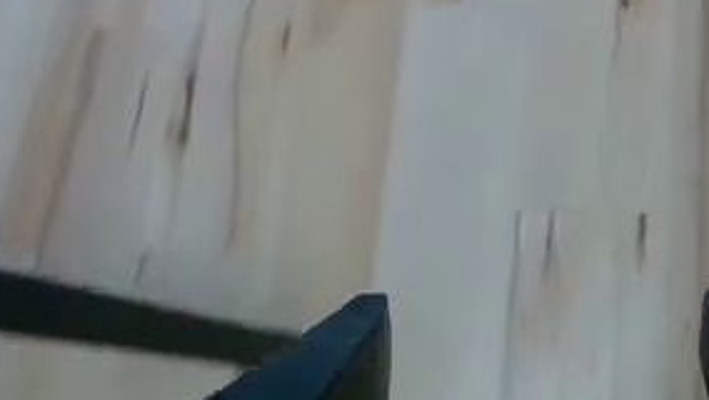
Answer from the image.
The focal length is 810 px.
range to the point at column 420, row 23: 11 in.
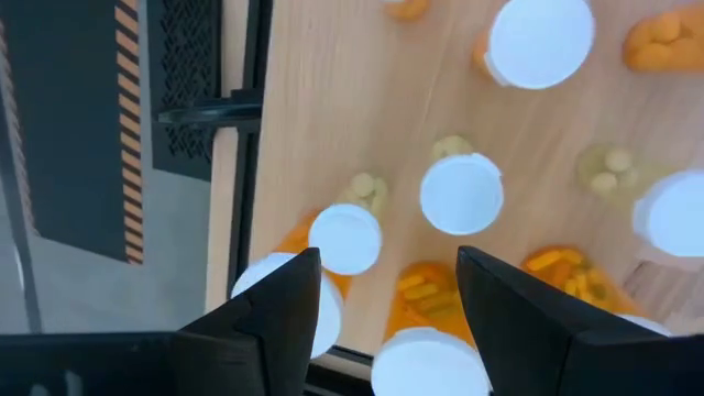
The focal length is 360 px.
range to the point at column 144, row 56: 45 in.
